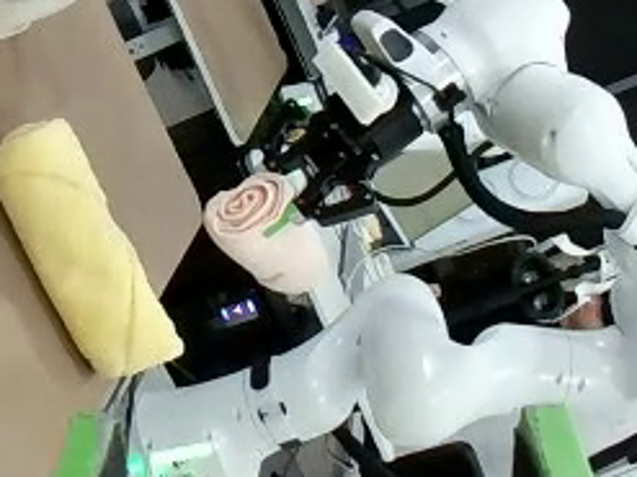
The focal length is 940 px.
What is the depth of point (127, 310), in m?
0.726
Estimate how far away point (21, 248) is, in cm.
72.5
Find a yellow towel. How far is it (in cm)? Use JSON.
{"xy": [91, 272], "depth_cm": 71.5}
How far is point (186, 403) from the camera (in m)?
1.100
